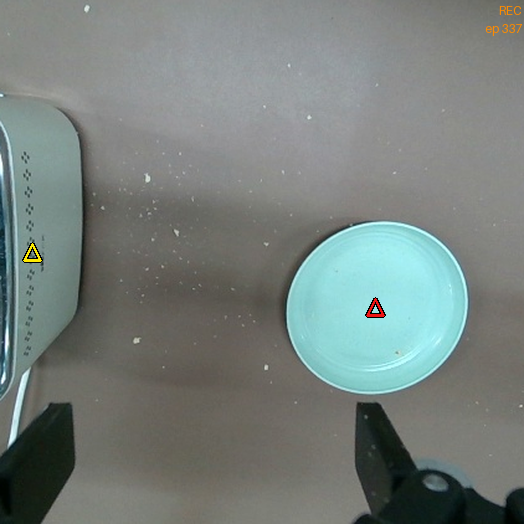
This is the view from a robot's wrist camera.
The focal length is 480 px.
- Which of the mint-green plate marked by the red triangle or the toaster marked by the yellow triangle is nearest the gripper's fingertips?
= toaster
